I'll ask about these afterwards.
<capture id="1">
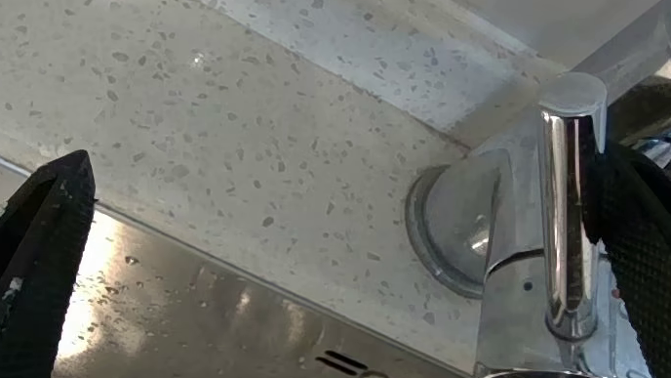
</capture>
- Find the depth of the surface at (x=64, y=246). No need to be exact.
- About 0.10m.
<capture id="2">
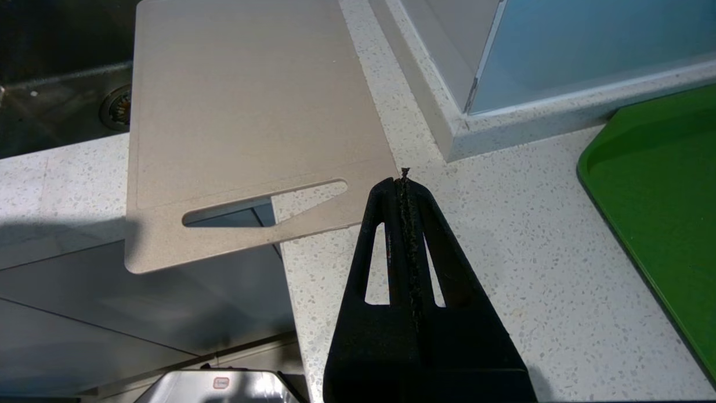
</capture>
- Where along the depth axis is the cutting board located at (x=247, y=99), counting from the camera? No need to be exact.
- About 0.40m.
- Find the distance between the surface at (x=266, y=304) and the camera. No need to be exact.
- About 0.74m.
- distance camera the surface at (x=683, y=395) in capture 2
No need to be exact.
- About 0.26m.
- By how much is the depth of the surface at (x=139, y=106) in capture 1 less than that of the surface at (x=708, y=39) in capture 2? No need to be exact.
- 0.13m.
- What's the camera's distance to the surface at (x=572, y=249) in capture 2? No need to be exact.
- About 0.31m.
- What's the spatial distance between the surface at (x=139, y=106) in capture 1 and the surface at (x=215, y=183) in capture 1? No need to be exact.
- About 0.03m.
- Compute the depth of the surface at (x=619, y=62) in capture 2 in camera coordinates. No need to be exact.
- About 0.32m.
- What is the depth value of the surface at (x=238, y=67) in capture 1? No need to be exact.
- About 0.22m.
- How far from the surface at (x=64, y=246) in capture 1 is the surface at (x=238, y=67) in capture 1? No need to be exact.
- About 0.13m.
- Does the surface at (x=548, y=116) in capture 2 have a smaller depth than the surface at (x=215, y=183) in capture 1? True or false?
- False.
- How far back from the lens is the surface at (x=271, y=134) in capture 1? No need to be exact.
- About 0.21m.
